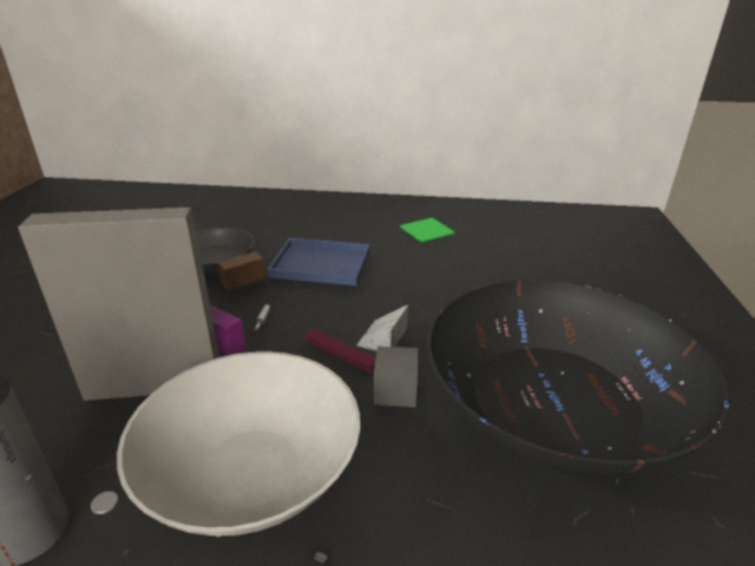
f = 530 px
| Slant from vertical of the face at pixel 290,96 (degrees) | 0° |
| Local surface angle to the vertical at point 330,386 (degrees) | 27° |
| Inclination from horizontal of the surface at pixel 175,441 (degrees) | 44° |
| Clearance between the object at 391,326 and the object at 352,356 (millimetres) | 12 mm |
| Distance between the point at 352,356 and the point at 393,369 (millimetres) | 77 mm |
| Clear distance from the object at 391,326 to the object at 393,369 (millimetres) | 36 mm |
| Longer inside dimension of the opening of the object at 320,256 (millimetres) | 113 mm |
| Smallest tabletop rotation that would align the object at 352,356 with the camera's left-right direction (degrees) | 37° |
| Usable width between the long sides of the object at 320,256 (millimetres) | 88 mm |
